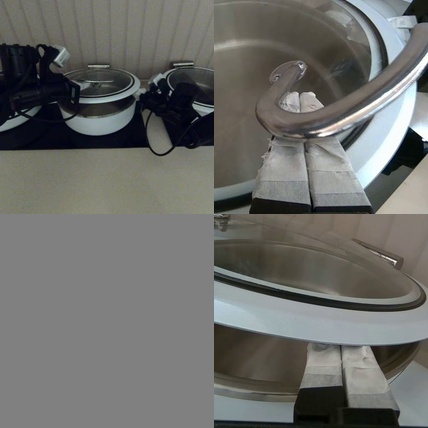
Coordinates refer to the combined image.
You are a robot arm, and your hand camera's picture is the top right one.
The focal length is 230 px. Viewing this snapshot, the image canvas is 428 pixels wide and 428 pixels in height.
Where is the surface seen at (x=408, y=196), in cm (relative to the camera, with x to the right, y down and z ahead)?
(12.2, 12.8, 34.7)

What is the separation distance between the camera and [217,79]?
337 mm

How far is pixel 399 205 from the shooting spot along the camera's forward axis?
0.337m

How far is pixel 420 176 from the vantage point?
367 millimetres

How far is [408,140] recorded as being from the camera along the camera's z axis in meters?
0.385

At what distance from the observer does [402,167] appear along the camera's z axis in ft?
1.188

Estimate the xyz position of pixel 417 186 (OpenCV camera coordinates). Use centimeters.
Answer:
(13.9, 11.7, 35.8)

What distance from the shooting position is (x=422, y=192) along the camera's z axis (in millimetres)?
355

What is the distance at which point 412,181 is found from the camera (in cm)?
36.0

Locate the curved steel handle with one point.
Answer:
[356,105]

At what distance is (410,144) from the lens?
0.383m
